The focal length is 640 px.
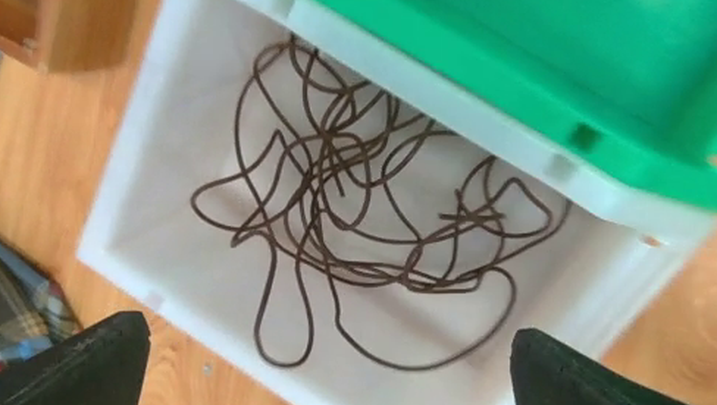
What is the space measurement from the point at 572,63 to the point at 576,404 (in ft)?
0.513

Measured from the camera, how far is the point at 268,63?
0.261 meters

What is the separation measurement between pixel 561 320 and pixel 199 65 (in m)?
0.149

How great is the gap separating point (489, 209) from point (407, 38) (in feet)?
0.332

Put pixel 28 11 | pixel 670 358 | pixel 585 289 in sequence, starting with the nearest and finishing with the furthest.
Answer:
pixel 585 289, pixel 670 358, pixel 28 11

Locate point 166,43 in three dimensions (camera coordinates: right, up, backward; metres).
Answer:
(-0.059, 0.048, -0.195)

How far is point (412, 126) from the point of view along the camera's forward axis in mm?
256

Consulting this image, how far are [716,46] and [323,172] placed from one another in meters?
0.146

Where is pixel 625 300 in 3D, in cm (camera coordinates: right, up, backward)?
(8.9, -3.3, -21.4)

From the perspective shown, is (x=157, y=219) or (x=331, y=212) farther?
(x=331, y=212)

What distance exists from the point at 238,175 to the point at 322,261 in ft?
0.179

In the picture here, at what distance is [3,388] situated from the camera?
0.303 ft

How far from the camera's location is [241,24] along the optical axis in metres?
0.218

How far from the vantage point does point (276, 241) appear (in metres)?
0.268

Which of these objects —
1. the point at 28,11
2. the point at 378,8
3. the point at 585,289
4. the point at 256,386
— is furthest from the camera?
the point at 256,386

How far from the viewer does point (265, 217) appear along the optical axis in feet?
0.826

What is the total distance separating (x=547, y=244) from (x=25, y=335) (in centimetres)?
26.8

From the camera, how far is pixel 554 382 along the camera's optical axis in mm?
118

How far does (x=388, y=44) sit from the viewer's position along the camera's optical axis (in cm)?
17.6

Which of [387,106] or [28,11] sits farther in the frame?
[28,11]

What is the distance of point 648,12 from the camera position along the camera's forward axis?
0.734 feet

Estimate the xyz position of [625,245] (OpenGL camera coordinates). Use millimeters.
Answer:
(85, -14, -205)

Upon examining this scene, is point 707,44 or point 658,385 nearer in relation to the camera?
point 707,44
